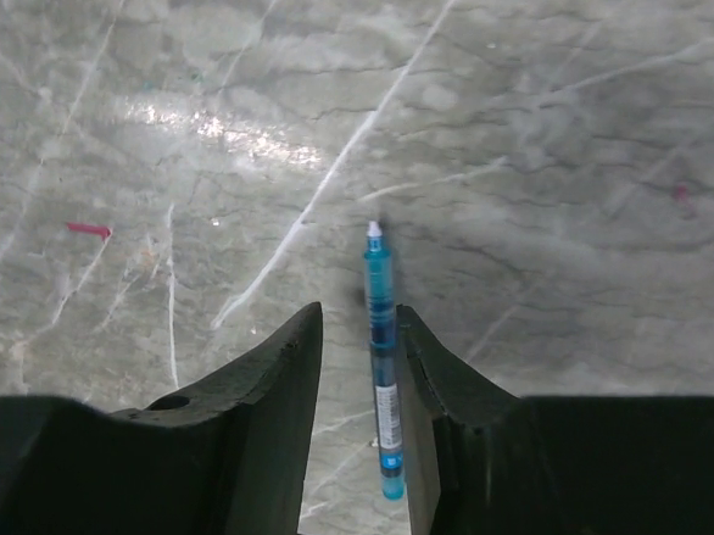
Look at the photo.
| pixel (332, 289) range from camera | 17 centimetres. |
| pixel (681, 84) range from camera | 12 centimetres. |
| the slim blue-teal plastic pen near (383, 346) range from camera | 17 centimetres. |
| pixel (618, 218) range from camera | 14 centimetres. |
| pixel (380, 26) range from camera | 13 centimetres. |
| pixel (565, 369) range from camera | 17 centimetres. |
